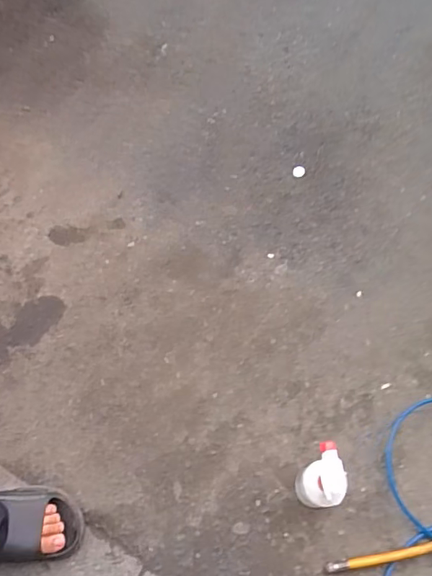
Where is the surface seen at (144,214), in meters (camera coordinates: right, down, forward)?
(-0.166, -0.171, 1.165)

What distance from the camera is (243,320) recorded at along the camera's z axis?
3.404 feet

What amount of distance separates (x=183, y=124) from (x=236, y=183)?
0.218 m

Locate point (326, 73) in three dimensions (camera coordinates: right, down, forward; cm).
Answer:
(30.6, -59.0, 134.1)

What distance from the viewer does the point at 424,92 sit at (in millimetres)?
1325

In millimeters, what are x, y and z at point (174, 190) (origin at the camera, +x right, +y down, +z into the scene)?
(-100, -240, 1212)

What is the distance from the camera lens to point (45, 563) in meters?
0.864

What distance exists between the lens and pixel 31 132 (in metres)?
1.278

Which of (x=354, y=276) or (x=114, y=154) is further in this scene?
(x=114, y=154)

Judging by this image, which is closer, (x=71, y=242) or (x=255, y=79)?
(x=71, y=242)

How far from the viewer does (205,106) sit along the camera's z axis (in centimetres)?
129.8

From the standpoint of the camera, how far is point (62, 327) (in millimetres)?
1040

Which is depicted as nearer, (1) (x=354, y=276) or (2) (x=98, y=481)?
(2) (x=98, y=481)

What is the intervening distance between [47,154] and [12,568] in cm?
91.4

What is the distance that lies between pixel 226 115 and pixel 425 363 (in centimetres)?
78.8

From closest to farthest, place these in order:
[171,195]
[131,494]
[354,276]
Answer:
[131,494], [354,276], [171,195]

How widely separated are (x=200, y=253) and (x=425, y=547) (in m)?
0.739

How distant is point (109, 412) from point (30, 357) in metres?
0.208

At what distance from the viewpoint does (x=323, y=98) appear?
1.305 m

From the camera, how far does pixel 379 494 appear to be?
881 millimetres

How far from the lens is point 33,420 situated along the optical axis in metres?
0.969

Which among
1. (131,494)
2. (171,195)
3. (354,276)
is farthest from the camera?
(171,195)

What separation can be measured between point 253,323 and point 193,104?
25.33 inches
